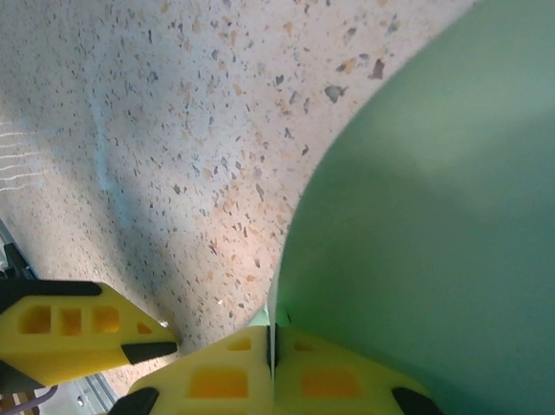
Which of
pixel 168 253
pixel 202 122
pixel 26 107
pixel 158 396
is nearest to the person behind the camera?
pixel 158 396

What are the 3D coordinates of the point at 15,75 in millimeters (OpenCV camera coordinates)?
(-176, -89, 246)

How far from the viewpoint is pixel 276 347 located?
0.254 ft

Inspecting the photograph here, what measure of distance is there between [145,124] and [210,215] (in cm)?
4.3

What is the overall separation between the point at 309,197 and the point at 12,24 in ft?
0.793

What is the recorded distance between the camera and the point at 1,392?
146mm

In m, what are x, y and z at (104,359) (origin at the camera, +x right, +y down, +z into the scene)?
(-0.066, 0.058, 0.141)

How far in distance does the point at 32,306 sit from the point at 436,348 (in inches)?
5.12

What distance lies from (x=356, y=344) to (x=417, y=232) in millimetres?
28

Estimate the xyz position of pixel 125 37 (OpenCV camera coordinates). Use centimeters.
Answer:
(-5.2, -5.8, 12.5)

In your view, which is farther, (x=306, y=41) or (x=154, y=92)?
(x=154, y=92)

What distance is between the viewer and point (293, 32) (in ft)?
0.247

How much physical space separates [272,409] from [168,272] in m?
0.100

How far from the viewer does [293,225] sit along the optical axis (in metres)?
0.087

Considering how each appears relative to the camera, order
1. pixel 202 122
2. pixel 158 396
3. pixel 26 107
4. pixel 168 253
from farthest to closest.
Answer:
pixel 26 107 > pixel 168 253 > pixel 202 122 > pixel 158 396

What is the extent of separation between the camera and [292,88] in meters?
0.079

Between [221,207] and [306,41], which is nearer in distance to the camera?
[306,41]

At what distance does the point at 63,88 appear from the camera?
0.183 metres

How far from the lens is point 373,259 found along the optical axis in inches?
2.72

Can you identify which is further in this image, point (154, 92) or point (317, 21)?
point (154, 92)

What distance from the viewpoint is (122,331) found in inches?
5.47

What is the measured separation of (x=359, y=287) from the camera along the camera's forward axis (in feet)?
0.237

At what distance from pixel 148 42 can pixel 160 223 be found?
0.063 meters
